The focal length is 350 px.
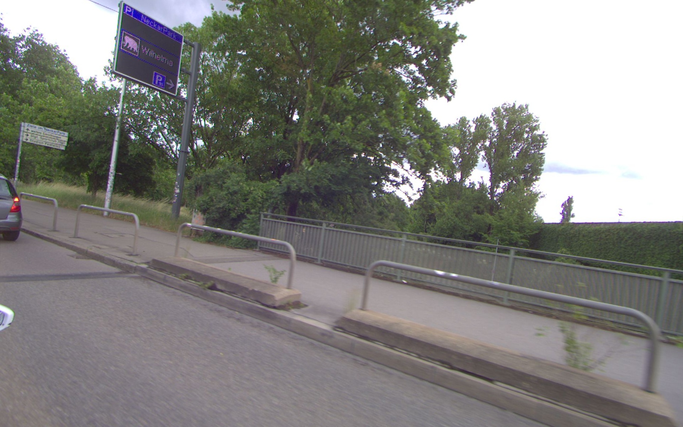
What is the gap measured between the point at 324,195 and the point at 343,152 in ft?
8.07

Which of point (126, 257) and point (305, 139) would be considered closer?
point (126, 257)

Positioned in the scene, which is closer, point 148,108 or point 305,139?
point 305,139

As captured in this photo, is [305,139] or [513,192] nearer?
[305,139]

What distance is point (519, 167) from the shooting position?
46277 mm

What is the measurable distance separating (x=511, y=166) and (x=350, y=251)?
139 feet

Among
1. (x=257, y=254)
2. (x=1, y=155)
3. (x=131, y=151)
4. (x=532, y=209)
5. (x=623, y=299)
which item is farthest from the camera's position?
(x=532, y=209)

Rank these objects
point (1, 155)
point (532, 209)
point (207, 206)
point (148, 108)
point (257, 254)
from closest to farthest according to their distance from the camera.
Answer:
1. point (257, 254)
2. point (207, 206)
3. point (148, 108)
4. point (1, 155)
5. point (532, 209)

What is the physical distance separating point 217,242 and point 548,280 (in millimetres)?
9919

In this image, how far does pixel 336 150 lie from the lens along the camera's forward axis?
42.5 feet

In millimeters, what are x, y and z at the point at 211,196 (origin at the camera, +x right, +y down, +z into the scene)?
(-4544, -863, 12084)

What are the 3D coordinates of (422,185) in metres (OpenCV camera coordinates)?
(3.54, -1.59, 15.65)

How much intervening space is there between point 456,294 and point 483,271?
79cm

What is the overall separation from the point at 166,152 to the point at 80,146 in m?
5.66

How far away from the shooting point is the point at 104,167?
18666mm

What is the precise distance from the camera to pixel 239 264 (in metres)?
8.37

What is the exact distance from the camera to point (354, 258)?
381 inches

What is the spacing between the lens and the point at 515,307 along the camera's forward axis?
7450mm

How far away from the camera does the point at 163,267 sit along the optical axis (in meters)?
6.55

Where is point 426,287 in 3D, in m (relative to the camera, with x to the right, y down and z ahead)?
(2.03, 1.51, 8.57)

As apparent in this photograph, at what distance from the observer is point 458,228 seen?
49.3m

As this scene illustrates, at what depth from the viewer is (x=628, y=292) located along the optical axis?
6558mm

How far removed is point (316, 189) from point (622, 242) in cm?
2542
